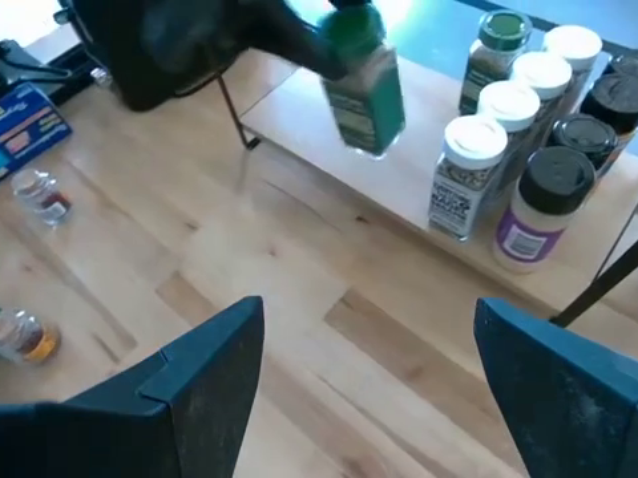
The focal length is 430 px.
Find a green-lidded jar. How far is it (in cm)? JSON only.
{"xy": [366, 94], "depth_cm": 29.7}
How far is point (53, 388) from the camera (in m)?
0.407
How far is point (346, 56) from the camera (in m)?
0.272
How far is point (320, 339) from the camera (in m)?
0.408
